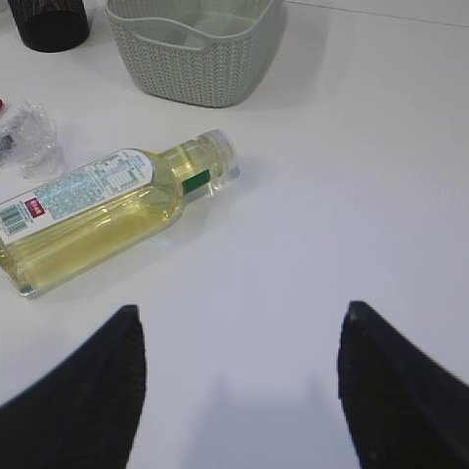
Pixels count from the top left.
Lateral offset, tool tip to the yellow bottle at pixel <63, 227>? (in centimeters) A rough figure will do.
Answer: 12 centimeters to the left, roughly.
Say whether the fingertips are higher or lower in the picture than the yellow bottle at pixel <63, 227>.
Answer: In the picture, the fingertips appear lower than the yellow bottle at pixel <63, 227>.
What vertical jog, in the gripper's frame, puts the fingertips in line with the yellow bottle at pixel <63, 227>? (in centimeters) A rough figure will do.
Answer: Shift 7 centimeters down.
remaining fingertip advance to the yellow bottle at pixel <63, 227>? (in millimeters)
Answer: Something like 210 millimeters.
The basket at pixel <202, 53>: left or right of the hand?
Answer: It's left for the basket at pixel <202, 53>.
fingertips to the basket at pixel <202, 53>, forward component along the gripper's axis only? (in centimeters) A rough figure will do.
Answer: That'd be 37 centimeters.
